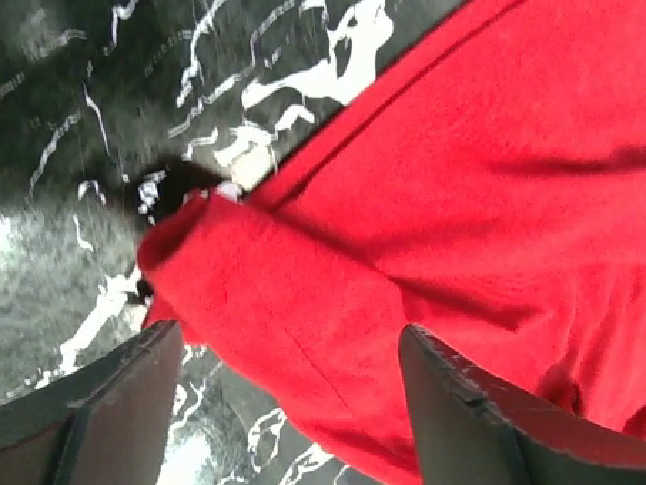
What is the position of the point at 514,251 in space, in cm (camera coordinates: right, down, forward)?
(8.4, 0.4, 24.8)

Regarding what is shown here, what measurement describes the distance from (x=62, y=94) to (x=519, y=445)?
134 mm

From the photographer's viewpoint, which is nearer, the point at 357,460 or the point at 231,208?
the point at 231,208

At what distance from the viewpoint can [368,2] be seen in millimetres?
178

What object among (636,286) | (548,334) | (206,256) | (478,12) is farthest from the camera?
(636,286)

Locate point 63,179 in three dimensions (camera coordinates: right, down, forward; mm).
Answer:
(-73, -18, 154)

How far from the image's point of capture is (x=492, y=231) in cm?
24.1

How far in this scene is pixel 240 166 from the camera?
183 millimetres

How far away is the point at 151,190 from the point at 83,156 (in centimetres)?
2.3

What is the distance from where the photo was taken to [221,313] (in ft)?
0.589

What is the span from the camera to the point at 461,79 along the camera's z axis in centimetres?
20.7

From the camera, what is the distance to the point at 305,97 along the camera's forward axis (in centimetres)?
18.3

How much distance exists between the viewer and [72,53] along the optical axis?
0.457 feet

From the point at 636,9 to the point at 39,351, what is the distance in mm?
258

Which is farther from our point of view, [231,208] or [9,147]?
[231,208]

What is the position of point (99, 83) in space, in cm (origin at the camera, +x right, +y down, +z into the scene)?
(-6.0, -4.2, 14.6)

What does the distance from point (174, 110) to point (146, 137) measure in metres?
0.011

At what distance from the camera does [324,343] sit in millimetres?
216

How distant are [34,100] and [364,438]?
22.6 centimetres

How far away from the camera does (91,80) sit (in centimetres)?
14.5

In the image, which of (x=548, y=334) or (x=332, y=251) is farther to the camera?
(x=548, y=334)

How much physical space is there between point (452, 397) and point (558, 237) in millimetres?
174

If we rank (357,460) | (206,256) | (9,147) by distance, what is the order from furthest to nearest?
(357,460)
(206,256)
(9,147)
